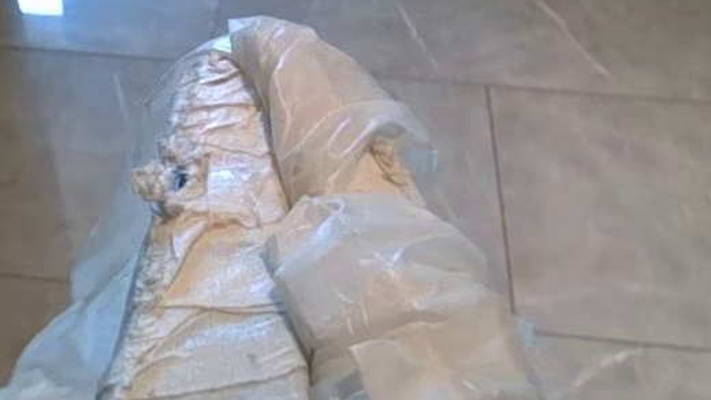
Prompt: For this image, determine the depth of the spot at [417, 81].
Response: 1.33 m.

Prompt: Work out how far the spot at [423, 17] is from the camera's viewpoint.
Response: 1.43 m.

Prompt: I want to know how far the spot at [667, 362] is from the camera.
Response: 1.07 m.

